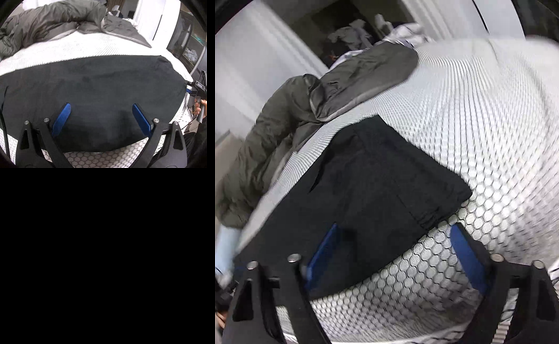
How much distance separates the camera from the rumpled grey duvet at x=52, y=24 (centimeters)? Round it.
39
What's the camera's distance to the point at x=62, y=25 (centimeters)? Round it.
47
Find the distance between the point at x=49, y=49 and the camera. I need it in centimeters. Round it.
35
